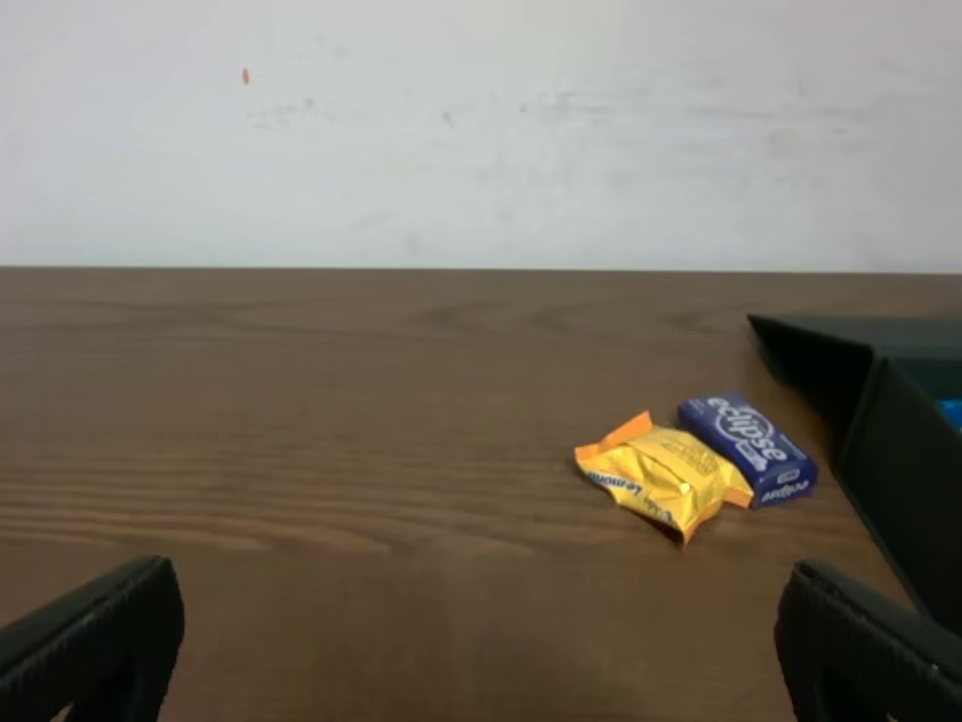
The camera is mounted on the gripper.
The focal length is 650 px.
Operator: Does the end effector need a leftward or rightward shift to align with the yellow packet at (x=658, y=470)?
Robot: right
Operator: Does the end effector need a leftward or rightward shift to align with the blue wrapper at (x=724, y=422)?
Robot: right
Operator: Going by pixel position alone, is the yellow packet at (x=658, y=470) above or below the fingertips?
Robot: above
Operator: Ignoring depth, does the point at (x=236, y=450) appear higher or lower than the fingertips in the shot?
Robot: higher
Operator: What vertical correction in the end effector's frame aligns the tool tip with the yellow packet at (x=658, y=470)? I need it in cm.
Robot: 12.3 down
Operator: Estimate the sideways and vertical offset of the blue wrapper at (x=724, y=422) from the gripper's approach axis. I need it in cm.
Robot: 14.2 right; 12.0 down
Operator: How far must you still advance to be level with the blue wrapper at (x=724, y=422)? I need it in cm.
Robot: 24.5
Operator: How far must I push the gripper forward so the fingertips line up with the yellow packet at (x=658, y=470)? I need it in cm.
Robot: 20.3
